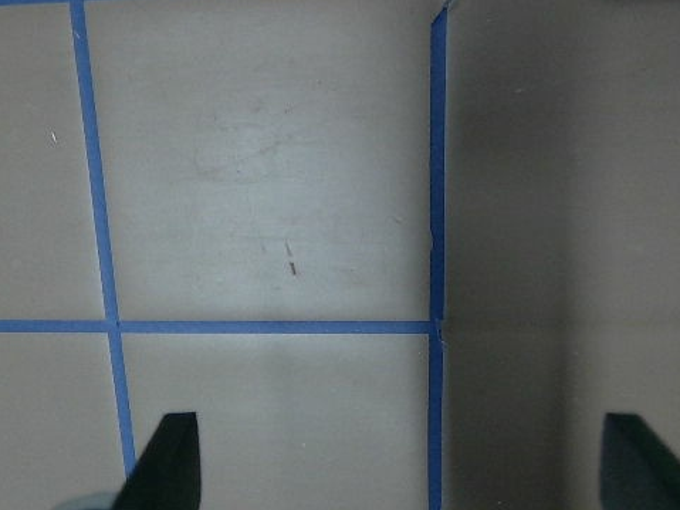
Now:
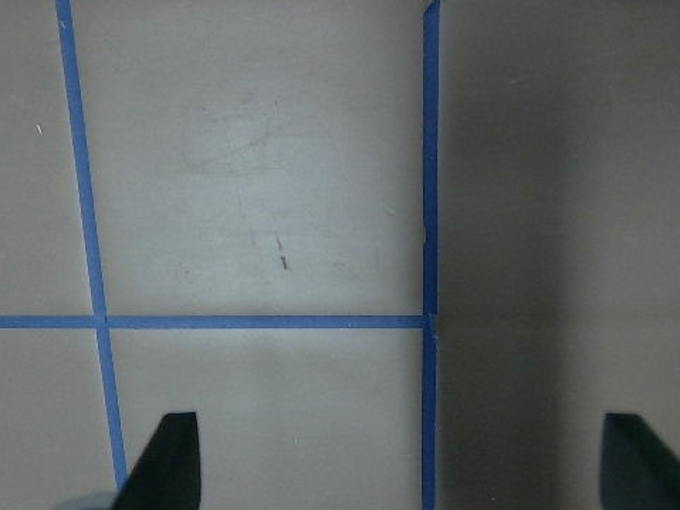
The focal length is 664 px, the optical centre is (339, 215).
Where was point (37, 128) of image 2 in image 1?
[51, 136]
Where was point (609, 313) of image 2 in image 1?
[614, 319]
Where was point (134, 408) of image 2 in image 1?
[144, 411]
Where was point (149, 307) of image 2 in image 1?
[160, 312]
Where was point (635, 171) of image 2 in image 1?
[639, 179]
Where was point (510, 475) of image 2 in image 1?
[516, 478]
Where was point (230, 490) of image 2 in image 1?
[239, 493]
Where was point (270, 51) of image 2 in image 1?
[280, 61]
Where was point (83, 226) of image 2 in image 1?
[95, 232]
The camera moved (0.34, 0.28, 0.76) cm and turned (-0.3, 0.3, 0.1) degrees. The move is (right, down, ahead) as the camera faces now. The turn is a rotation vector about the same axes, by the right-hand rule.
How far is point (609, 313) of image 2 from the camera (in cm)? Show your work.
Same point in image 1: (614, 319)
Lens distortion: small
Without the rotation = (614, 319) rotated by (0.3, -0.3, -0.1) degrees = (610, 315)
Shift in y = 315 - 313 = 2 px, too small to triangulate
Depth ≈ 46.0 cm
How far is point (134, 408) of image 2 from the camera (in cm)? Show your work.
Same point in image 1: (144, 411)
Lens distortion: small
Without the rotation = (144, 411) rotated by (0.3, -0.3, -0.1) degrees = (141, 408)
Shift in x = 141 - 134 = 7 px, too small to triangulate
Depth ≈ 50.8 cm
